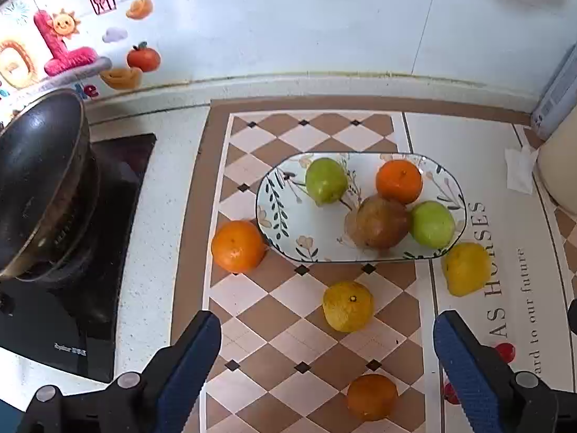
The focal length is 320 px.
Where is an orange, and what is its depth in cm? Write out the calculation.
Pixel: (397, 180)
Opposite edges: (376, 173), (421, 187)
Size in the image = √((421 - 376)² + (187 - 173)²) = 47 px
Real size ≈ 6.0 cm
Distance = focal length × real size / size in the image = 320 × 6.0 / 47 = 40.9 cm
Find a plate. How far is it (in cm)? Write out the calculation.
Pixel: (298, 228)
Opposite edges: (256, 207), (466, 207)
Size in the image = 466 - 256 = 210 px
Real size ≈ 27.8 cm
Distance = focal length × real size / size in the image = 320 × 27.8 / 210 = 42.4 cm
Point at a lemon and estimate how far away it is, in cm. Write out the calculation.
Pixel: (348, 301)
Opposite edges: (344, 281), (352, 331)
Size in the image = √((352 - 344)² + (331 - 281)²) = 51 px
Real size ≈ 5.5 cm
Distance = focal length × real size / size in the image = 320 × 5.5 / 51 = 34.5 cm
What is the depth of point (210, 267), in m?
0.393
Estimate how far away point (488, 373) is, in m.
0.075
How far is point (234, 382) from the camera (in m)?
0.335
